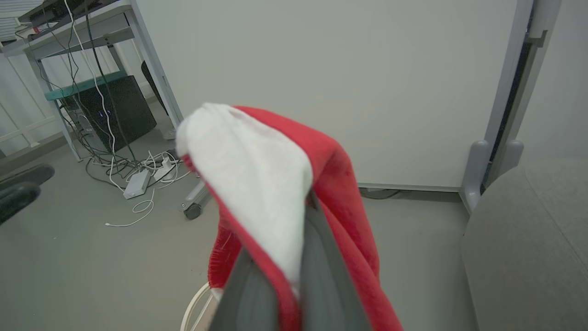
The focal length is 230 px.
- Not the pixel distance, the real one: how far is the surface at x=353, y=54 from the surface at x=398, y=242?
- 543 millimetres or so.
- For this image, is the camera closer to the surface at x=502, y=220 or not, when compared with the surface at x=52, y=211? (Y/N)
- Y
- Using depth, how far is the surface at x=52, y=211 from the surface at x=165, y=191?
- About 657 millimetres, straight-line.
